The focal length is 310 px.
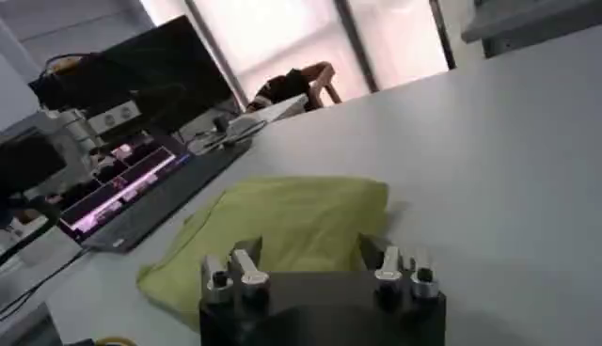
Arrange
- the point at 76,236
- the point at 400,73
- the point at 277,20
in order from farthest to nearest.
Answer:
the point at 277,20, the point at 400,73, the point at 76,236

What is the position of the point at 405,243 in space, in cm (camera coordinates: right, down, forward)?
(7.5, 4.7, 22.9)

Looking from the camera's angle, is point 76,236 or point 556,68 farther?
point 76,236

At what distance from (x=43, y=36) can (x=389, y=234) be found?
2.84 m

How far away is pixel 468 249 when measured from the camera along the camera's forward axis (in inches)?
7.79

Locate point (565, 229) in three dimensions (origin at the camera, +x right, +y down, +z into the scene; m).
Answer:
(0.150, 0.029, 0.177)

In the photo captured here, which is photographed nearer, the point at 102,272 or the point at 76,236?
the point at 102,272

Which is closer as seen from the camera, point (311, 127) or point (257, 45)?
point (311, 127)

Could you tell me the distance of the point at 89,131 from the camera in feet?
0.65

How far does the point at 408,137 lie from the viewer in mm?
374

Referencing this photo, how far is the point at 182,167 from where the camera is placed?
86.6 cm

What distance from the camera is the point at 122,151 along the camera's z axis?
0.81m

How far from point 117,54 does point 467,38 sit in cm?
107.8

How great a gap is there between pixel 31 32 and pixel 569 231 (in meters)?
2.94

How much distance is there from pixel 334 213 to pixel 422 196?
81 millimetres

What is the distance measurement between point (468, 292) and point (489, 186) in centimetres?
10.0

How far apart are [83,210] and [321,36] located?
65.87 inches

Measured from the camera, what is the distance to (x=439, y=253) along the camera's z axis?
0.21 m

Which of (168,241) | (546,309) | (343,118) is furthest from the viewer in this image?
(343,118)

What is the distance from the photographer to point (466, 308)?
16.6 centimetres

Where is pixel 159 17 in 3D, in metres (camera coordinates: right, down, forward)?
(-1.252, -1.393, 2.662)

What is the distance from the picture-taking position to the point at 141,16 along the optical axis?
2.57m

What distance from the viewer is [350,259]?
0.748ft
